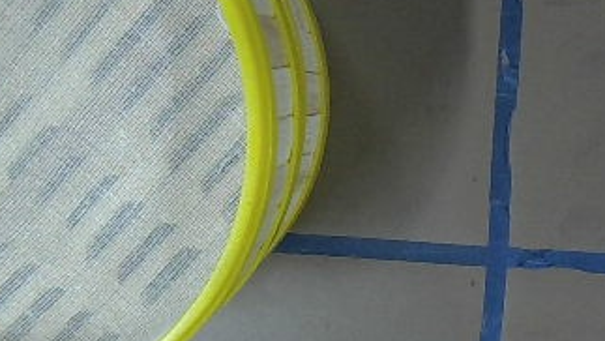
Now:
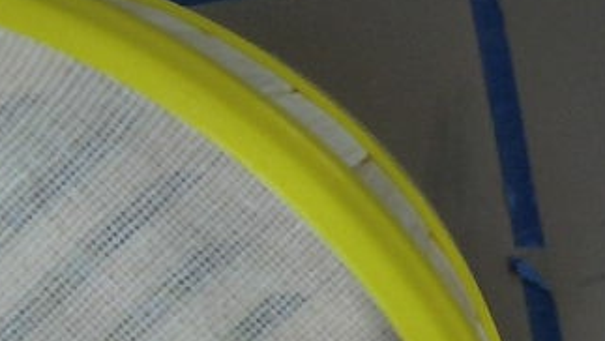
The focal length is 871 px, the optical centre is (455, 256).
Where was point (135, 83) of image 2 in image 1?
moved
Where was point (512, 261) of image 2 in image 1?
out of view
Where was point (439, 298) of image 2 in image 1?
moved
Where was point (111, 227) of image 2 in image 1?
out of view
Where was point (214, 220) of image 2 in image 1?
out of view
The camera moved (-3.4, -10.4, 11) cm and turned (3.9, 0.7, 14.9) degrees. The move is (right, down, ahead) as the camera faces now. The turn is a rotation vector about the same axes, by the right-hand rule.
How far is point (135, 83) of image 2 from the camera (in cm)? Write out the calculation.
In image 1: it moved, so can't triangulate
Depth ≈ 11.8 cm
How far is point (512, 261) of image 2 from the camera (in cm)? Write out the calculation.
In image 1: out of view, so can't triangulate
Depth ≈ 29.2 cm
